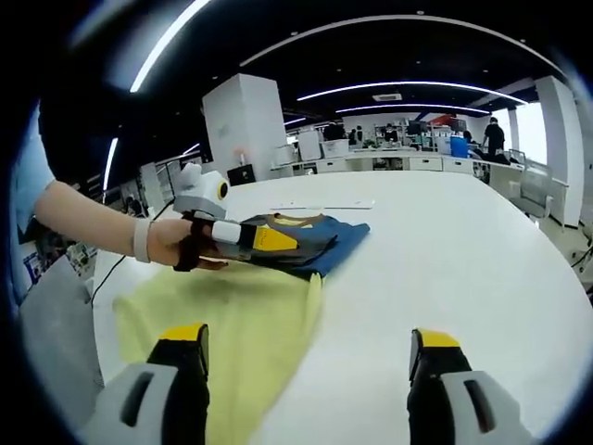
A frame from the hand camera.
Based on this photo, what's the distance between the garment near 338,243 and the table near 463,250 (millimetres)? ~195 millimetres
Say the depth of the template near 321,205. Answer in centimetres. ~51.2 centimetres
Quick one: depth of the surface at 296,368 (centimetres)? ~13.1 centimetres
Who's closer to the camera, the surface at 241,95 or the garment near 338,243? The garment near 338,243
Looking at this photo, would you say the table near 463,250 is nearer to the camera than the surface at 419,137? Yep
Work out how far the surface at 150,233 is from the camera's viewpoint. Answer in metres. ~0.197 metres
